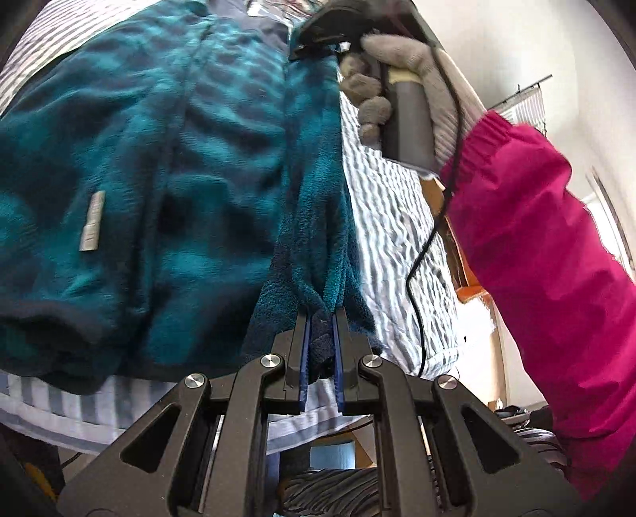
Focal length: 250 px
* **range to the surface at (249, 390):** 64 millimetres
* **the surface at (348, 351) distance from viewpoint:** 88 millimetres
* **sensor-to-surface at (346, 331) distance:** 100 millimetres
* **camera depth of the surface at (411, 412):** 56 millimetres
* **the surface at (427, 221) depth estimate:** 526 millimetres
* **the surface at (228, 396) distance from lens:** 66 millimetres
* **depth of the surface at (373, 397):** 70 millimetres
